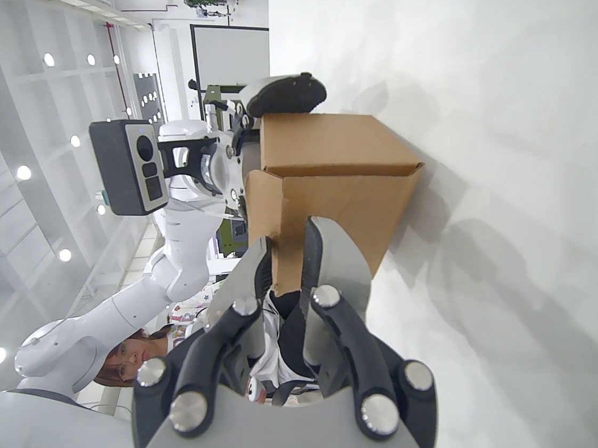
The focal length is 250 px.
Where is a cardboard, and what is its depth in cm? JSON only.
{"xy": [343, 168], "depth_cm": 11.8}
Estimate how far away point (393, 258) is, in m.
0.186
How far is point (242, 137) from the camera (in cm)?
19.4
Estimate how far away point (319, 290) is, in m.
0.085
